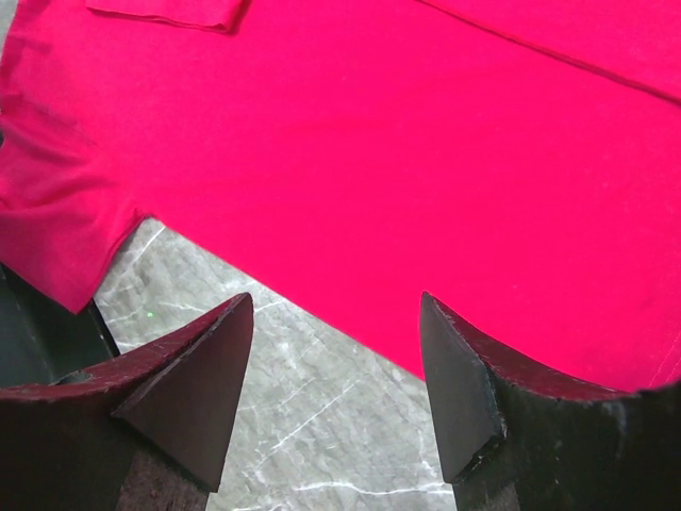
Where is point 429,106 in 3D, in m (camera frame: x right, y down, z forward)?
(0.062, -0.113, 0.322)

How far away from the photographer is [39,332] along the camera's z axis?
0.383 m

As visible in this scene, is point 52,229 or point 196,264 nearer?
point 196,264

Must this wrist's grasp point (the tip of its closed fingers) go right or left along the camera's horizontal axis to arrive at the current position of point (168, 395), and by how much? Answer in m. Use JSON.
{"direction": "left", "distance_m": 0.030}

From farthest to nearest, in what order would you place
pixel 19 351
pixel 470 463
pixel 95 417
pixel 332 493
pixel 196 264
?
pixel 19 351, pixel 196 264, pixel 332 493, pixel 470 463, pixel 95 417

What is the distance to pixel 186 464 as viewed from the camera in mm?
91

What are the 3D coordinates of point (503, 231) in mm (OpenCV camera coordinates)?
(112, -16, 301)

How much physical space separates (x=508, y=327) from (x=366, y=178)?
0.152m

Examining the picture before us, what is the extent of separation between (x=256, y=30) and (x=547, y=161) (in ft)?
0.872

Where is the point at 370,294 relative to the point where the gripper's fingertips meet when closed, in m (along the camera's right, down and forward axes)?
(0.022, 0.013, 0.168)

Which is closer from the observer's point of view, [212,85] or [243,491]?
[243,491]

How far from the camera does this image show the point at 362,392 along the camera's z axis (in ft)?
1.027

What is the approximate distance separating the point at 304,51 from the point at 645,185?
27.8 centimetres

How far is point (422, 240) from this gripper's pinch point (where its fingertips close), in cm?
17.7

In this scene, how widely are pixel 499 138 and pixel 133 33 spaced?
350mm

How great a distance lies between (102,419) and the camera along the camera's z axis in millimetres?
61

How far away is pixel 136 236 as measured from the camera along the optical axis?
0.372 metres

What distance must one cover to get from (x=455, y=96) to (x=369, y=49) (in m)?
0.082

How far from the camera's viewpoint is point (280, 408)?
0.326m

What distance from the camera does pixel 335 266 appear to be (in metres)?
0.326

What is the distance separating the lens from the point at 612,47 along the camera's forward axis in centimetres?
29.6

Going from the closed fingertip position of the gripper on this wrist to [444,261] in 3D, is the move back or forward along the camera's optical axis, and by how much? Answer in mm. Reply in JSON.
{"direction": "forward", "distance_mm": 159}

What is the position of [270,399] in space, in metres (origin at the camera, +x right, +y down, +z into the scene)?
(-0.062, 0.115, 0.328)

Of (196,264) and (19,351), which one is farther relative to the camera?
(19,351)

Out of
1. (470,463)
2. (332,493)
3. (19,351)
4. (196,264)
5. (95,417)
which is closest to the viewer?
(95,417)

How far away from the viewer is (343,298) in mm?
322

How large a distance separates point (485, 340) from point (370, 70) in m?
0.289
